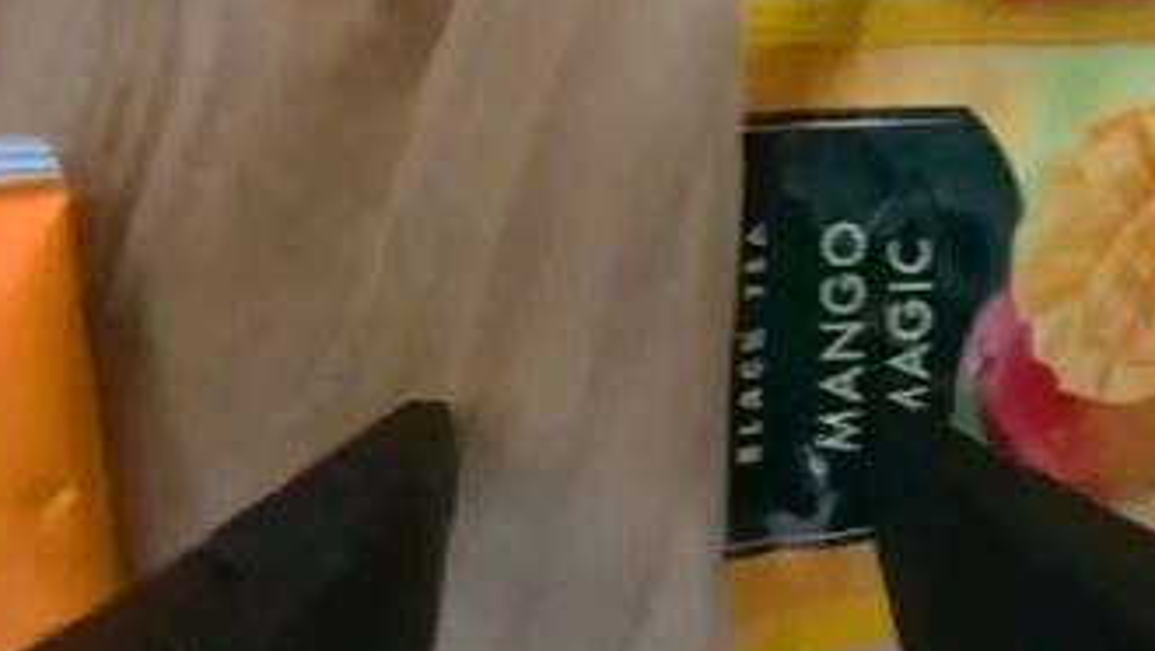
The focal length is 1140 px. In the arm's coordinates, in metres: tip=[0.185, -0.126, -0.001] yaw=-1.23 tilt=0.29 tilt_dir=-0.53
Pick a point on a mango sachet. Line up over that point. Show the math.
Mango sachet: pixel (1065, 323)
Where the gripper would land: (667, 457)
Offset right in the image: about 0.042 m
Offset up in the image: about 0.012 m
Image right, in the arm's axes = (cos(yaw), sin(yaw)) = (cos(-1.23), sin(-1.23)) = (0.334, -0.942)
Image up, in the arm's axes = (-sin(yaw), cos(yaw)) = (0.942, 0.334)
Move = offset right * image right + offset up * image up = 0.042 * (0.334, -0.942) + 0.012 * (0.942, 0.334) = (0.025, -0.036) m
New position = tip + move = (0.185, -0.126) + (0.025, -0.036) = (0.210, -0.162) m
Length of the move = sqrt(0.025^2 + (-0.036)^2) = 0.044 m
Lined up before the move (within 0.02 m)? 0.044 >= 0.02, so no
